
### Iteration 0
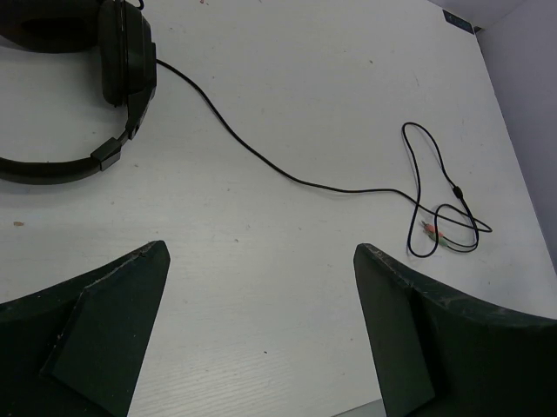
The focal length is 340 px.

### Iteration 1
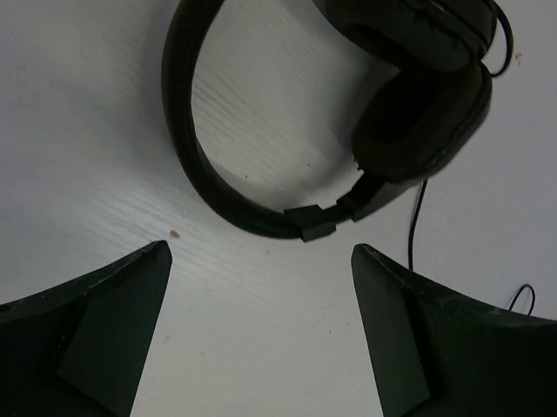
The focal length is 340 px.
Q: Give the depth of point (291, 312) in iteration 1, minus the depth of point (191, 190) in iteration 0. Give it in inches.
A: -2.3 inches

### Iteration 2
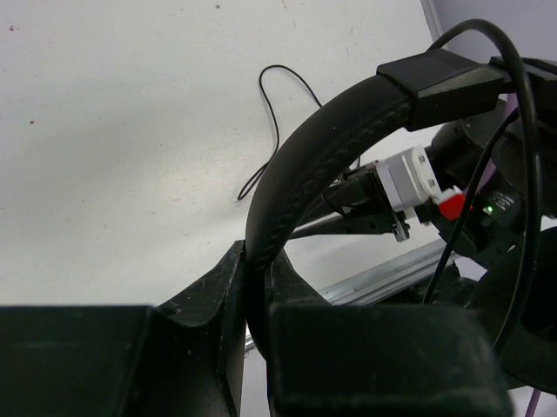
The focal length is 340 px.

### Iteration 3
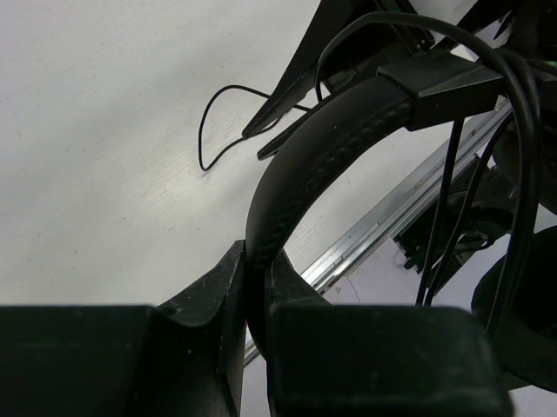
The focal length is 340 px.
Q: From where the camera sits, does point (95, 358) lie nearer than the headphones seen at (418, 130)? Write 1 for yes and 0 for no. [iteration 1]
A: 1

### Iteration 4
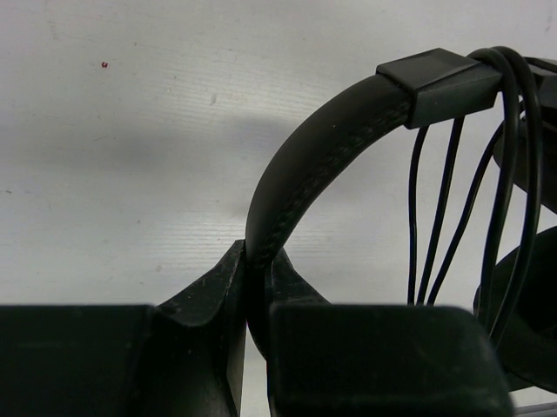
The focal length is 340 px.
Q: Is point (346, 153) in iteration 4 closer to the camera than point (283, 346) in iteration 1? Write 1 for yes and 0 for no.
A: 1
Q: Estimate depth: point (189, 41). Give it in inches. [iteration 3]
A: 17.6 inches
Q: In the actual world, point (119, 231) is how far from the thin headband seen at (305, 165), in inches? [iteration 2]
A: 17.6 inches
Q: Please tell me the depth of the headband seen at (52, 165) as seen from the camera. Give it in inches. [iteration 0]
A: 10.5 inches
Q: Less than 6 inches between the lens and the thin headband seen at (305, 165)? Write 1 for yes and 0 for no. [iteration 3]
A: 1
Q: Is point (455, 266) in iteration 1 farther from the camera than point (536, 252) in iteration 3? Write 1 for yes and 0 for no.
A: 1
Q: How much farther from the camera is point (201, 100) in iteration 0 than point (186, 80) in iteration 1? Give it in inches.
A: 8.6 inches
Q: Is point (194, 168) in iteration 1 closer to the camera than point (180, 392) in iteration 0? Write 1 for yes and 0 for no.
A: 1
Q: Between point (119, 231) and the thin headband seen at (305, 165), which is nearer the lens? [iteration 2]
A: the thin headband seen at (305, 165)
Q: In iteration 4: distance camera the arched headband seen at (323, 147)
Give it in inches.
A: 3.7 inches
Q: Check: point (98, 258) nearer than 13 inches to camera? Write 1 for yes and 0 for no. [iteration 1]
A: 1
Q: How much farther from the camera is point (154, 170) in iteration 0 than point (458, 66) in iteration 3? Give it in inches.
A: 9.6 inches
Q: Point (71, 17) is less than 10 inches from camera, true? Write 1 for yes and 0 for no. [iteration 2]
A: 0
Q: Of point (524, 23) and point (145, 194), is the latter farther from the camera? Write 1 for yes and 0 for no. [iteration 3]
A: 1
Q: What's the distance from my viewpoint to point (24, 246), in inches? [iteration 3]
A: 15.2 inches
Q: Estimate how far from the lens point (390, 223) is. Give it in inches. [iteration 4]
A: 13.7 inches
